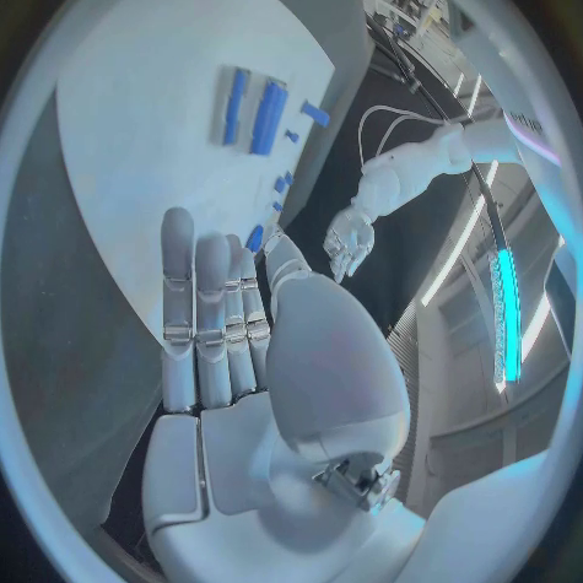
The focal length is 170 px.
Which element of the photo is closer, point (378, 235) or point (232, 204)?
point (232, 204)

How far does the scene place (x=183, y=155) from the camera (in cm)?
9.2

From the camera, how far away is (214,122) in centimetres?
9.7

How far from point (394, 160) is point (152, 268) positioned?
0.476m

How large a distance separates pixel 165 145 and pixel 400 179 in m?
0.431

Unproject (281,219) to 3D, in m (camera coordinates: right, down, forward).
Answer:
(-0.032, -0.194, 0.533)

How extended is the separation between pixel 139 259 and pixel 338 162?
0.820 m

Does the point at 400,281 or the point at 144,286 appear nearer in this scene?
the point at 144,286

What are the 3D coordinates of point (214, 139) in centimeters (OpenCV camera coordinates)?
(-6.5, -10.3, 10.8)

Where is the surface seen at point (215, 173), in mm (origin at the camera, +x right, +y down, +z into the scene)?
(-74, -93, 136)

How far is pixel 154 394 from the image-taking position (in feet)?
0.736

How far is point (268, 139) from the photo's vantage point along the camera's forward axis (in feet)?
0.456

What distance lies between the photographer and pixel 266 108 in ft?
0.378

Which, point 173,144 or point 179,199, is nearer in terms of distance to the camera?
point 173,144

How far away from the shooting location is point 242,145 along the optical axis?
0.473 ft

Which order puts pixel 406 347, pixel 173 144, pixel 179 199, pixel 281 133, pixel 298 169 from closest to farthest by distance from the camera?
pixel 173 144 → pixel 179 199 → pixel 281 133 → pixel 298 169 → pixel 406 347

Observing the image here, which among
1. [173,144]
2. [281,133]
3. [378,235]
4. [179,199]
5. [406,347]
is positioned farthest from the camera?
[406,347]

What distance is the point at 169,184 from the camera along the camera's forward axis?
0.312 ft

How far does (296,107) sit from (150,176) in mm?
213

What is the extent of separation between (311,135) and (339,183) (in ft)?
1.572

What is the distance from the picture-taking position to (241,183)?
0.188 meters

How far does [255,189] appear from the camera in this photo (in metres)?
0.236

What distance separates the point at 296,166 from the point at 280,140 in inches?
6.49
